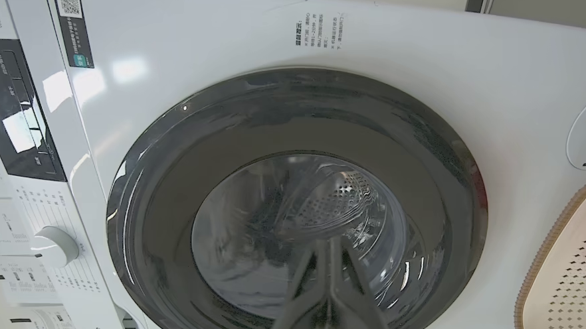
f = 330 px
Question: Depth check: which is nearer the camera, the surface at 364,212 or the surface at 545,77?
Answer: the surface at 545,77

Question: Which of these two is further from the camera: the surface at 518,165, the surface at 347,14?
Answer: the surface at 518,165

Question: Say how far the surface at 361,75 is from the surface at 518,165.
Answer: 24.2 cm

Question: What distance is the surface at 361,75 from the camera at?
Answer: 35.8 cm

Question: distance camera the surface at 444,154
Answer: 35.8 cm

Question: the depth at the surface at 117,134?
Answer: 39.4 cm

